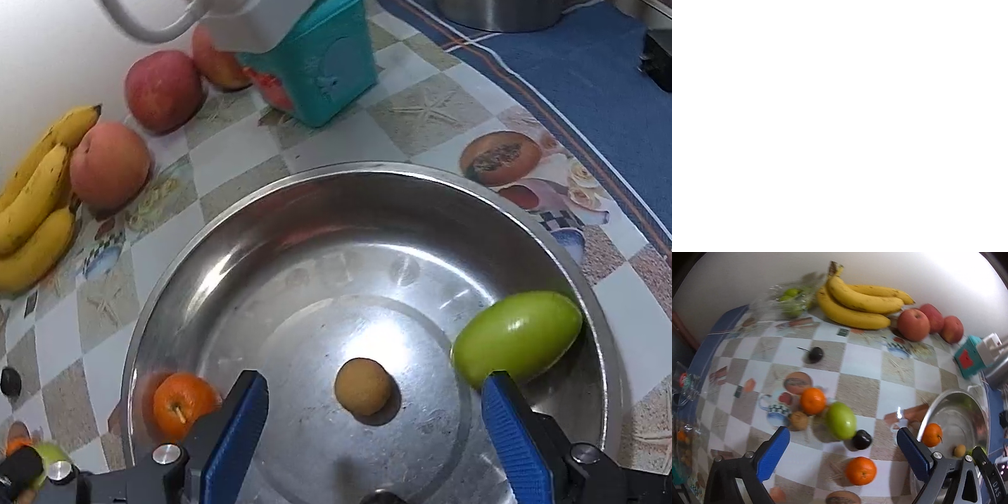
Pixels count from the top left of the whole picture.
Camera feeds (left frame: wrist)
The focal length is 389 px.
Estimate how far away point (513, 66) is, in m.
0.243
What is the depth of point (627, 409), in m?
0.144
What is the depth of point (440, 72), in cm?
25.2
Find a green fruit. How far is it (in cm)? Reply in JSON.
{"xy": [515, 340], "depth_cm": 13.9}
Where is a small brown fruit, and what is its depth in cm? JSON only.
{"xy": [363, 386], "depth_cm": 15.7}
